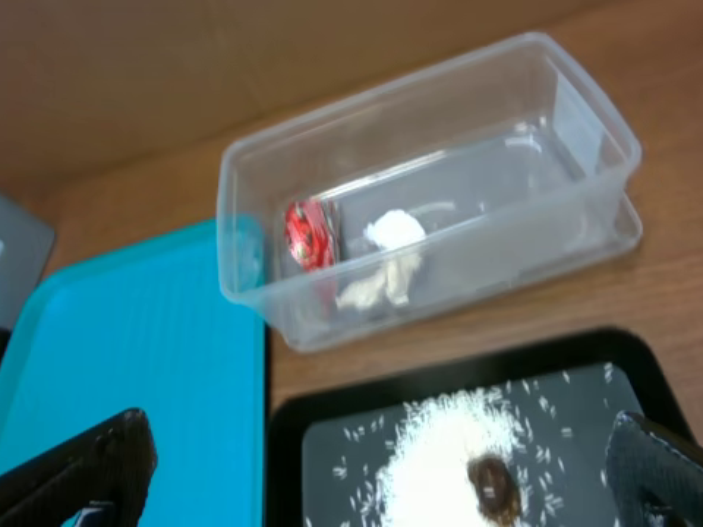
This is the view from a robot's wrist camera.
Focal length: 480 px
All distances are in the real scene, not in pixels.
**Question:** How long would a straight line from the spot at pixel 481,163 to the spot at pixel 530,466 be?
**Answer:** I get 29.0 cm.

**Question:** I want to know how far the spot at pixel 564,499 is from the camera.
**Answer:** Depth: 29.2 cm.

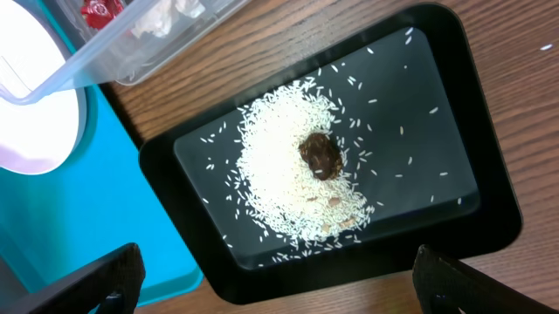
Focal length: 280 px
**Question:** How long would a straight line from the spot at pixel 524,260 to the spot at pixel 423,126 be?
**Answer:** I get 15.1 cm.

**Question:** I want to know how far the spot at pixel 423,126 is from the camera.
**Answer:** Depth: 22.7 cm.

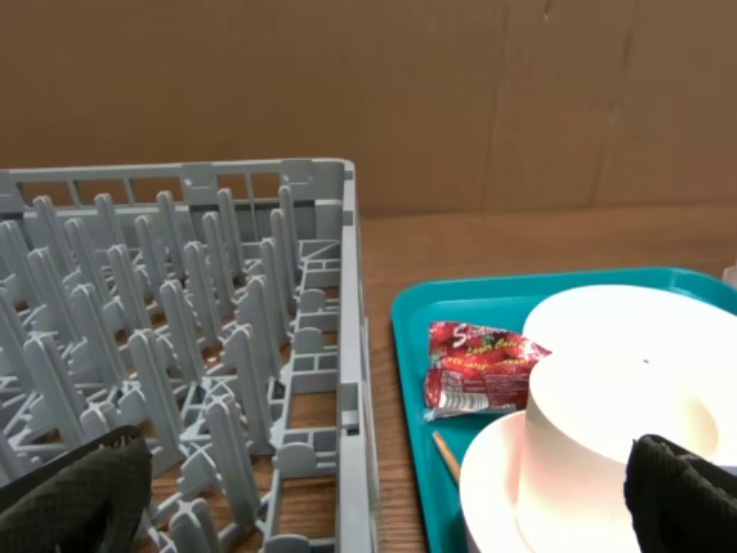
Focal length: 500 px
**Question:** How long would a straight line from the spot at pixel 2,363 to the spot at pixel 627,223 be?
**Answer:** I get 62.1 cm.

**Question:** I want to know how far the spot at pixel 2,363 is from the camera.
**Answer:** Depth: 35.7 cm.

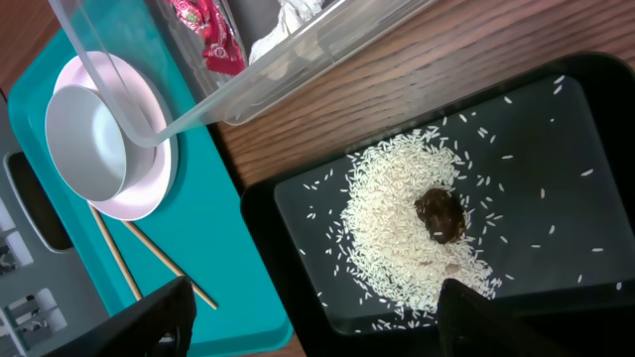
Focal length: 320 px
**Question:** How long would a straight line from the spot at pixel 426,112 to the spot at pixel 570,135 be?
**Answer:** I get 9.1 cm.

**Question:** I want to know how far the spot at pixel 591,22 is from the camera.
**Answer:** Depth: 19.2 cm.

